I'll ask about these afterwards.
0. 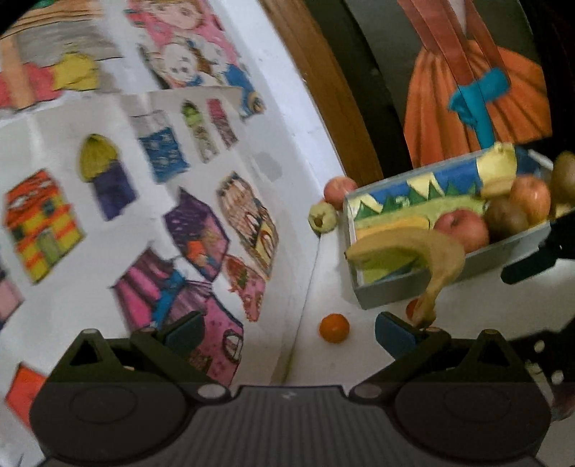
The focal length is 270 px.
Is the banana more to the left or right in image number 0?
right
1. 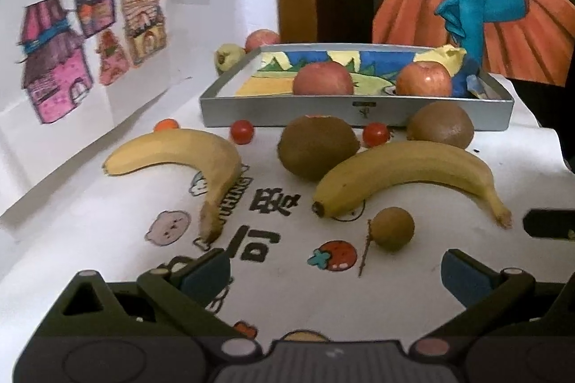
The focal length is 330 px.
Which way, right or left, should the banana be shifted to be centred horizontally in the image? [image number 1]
left
